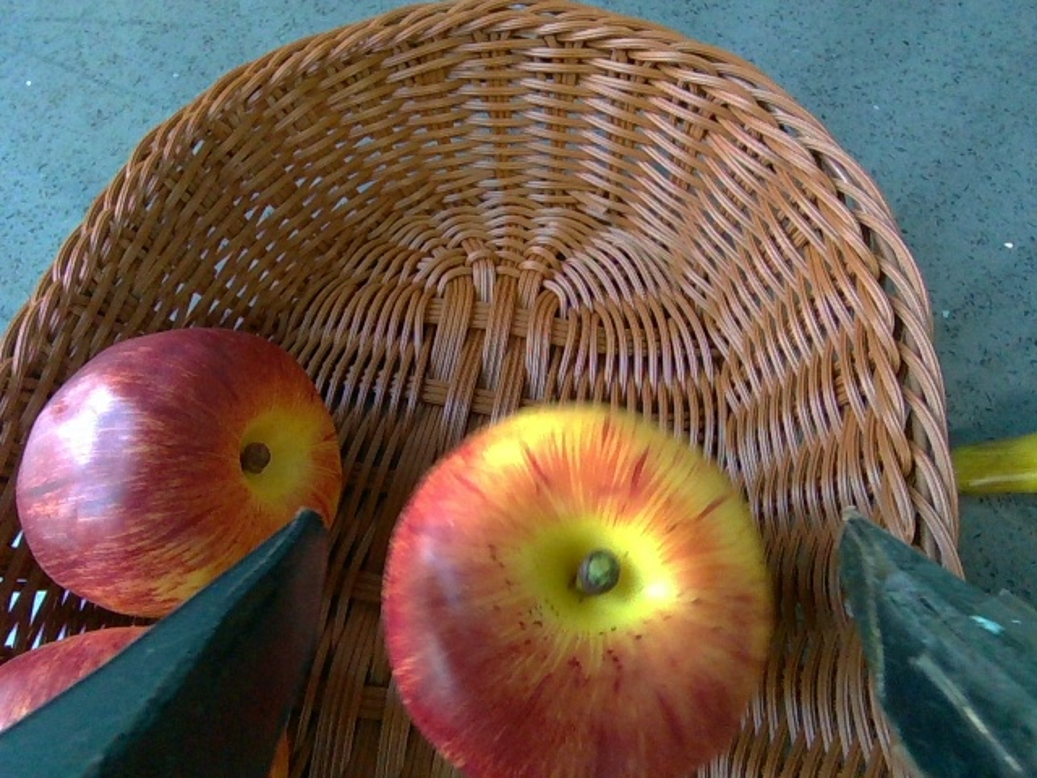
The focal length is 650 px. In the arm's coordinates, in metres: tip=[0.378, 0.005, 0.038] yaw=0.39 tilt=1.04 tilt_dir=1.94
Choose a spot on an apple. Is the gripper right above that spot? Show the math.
Apple: pixel (577, 595)
Going straight down, the gripper lands at: (565, 550)
Gap right in the image ≈ 0.001 m
Gap up in the image ≈ -0.007 m
Image right, in the arm's axes = (cos(yaw), sin(yaw)) = (cos(0.39), sin(0.39)) = (0.925, 0.380)
Image up, in the arm's axes = (-sin(yaw), cos(yaw)) = (-0.380, 0.925)
Move = gap right · image right + gap up · image up = 0.001 · (0.925, 0.380) + (-0.007) · (-0.380, 0.925) = (0.004, -0.006) m
Target = tip + move = (0.378, 0.005) + (0.004, -0.006) = (0.382, -0.001) m
Length of the move = √(0.004² + (-0.006)²) = 0.007 m
Lined up (within 0.02 m)? 0.007 < 0.02, so yes
